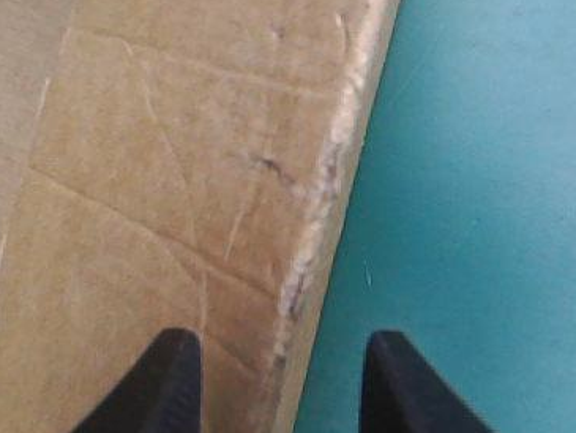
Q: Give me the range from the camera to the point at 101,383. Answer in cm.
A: 16.3
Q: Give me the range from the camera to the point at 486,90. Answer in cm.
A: 22.7
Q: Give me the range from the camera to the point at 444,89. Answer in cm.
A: 23.0
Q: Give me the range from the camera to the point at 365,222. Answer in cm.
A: 23.7
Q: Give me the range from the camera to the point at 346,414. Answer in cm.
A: 24.4
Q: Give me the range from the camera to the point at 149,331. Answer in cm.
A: 15.2
